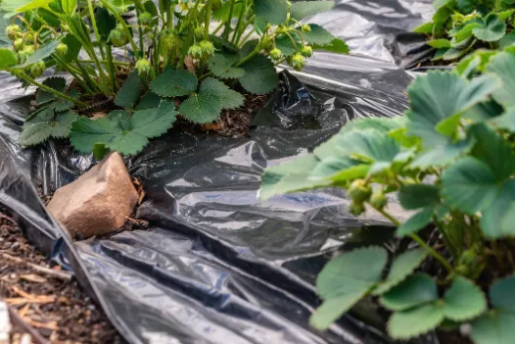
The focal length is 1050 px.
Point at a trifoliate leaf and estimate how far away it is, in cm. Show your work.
Location: (122, 129)
Opposite edges: (70, 140), (176, 117)
Size in the image = √((176 − 70)² + (140 − 117)²) = 108 px
True size ≈ 11.9 cm
Depth = focal length × true size / size in the image = 1050 × 11.9 / 108 = 115.7 cm
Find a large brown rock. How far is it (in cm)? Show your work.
Location: (96, 200)
Opposite edges: (62, 224), (128, 175)
Size in the image = √((128 − 62)² + (224 − 175)²) = 82 px
True size ≈ 8.6 cm
Depth = focal length × true size / size in the image = 1050 × 8.6 / 82 = 110.1 cm
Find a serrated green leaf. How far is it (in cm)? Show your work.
Location: (347, 282)
Opposite edges: (310, 323), (379, 247)
Size in the image = √((379 − 310)² + (323 − 247)²) = 103 px
True size ≈ 8.8 cm
Depth = focal length × true size / size in the image = 1050 × 8.8 / 103 = 89.7 cm
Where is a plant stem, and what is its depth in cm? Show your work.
Location: (419, 241)
Opposite edges: (372, 205), (452, 270)
Size in the image = √((452 − 372)² + (270 − 205)²) = 103 px
True size ≈ 9.0 cm
Depth = focal length × true size / size in the image = 1050 × 9.0 / 103 = 91.7 cm
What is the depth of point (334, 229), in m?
1.039
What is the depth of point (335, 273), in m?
0.912
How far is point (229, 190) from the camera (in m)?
1.123
